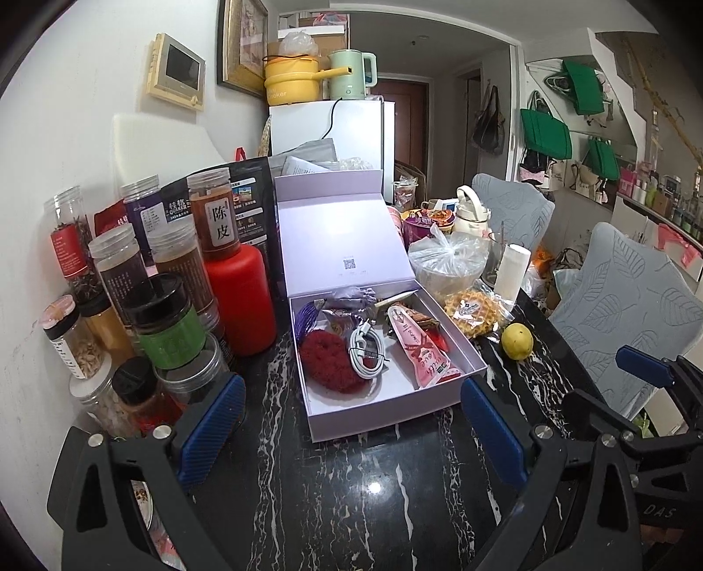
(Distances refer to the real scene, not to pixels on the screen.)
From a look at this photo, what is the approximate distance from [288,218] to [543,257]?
2066 mm

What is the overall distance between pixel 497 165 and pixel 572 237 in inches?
33.49

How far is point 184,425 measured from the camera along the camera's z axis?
0.07 meters

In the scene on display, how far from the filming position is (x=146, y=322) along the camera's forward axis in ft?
0.62

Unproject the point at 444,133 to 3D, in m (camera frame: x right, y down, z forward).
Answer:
(1.246, -2.143, 2.910)

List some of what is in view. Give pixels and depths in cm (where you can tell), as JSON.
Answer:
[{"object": "white cup", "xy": [510, 275], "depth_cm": 44.0}, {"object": "red bottle", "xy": [240, 303], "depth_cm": 34.2}, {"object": "open lilac gift box", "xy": [392, 410], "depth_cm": 27.9}, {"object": "pink pouch", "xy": [422, 352], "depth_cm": 34.9}, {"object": "coiled white cable", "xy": [365, 352]}, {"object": "waffle packet", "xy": [472, 312], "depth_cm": 40.7}]

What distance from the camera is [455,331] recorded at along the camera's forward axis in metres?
0.36

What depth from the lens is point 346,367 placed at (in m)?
0.32

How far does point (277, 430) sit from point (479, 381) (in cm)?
27.1

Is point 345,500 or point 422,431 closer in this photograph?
point 345,500

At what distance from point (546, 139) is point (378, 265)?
183.6cm

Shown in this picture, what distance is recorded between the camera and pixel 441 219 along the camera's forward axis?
601 mm

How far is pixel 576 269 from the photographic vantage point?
4.578 feet

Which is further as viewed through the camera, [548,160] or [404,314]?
[548,160]

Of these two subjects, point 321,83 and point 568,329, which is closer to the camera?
point 568,329

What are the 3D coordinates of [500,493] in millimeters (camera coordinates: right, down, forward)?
(166, 216, 203)

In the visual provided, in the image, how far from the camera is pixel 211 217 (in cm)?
29.4

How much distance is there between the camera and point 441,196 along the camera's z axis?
3410mm
